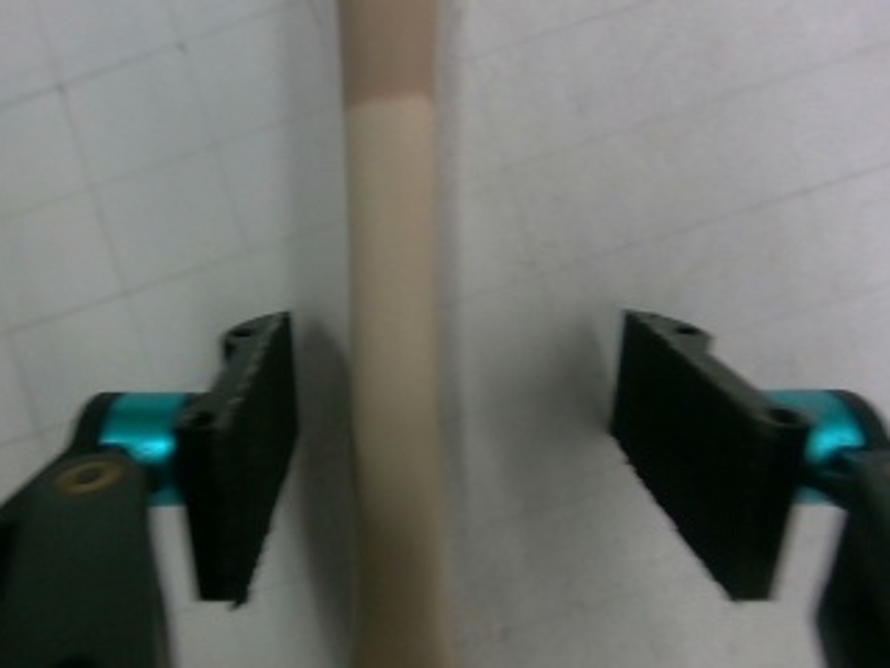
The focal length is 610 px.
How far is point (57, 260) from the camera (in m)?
0.111
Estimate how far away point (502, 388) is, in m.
0.108
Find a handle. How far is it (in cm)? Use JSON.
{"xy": [396, 346], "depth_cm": 8.6}
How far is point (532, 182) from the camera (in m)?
0.106
